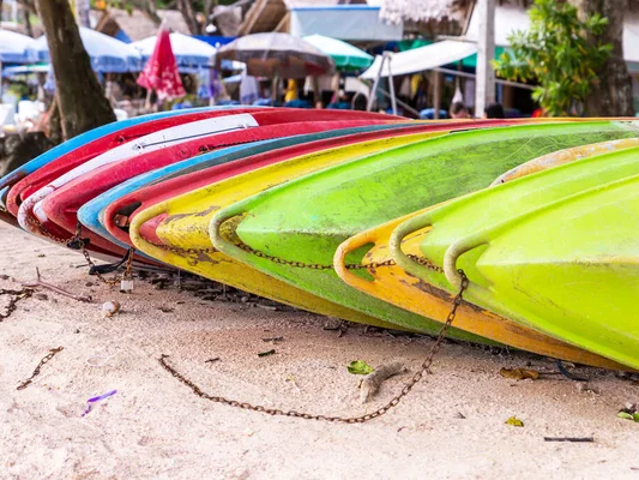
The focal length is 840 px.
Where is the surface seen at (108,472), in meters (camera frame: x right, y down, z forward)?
(-0.74, 0.82, 2.95)

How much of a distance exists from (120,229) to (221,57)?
8.60 meters

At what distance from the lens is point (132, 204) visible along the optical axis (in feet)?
14.8

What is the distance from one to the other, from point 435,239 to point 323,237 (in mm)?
584

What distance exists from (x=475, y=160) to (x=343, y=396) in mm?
1515

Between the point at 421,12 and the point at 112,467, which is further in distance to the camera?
the point at 421,12

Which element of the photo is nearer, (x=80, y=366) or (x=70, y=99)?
(x=80, y=366)

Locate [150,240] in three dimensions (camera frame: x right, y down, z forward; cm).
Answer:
(-85, 0, 420)

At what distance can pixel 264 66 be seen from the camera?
535 inches

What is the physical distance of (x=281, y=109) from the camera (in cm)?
614

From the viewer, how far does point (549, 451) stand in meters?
2.99

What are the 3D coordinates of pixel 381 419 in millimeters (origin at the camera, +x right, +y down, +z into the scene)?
(245, 704, 3311)

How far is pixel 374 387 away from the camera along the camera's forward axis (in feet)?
11.7

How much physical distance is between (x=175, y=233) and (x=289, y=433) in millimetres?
1282

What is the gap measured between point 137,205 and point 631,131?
9.47ft

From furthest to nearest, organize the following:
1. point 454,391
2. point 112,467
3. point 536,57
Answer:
point 536,57 > point 454,391 > point 112,467

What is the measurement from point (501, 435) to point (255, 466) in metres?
0.92

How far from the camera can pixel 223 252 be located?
3849 mm

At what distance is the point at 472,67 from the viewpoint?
1524 cm

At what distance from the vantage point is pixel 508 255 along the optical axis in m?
3.07

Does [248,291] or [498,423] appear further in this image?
[248,291]

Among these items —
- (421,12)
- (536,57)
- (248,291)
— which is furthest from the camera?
(421,12)

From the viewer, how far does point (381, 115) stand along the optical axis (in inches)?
254
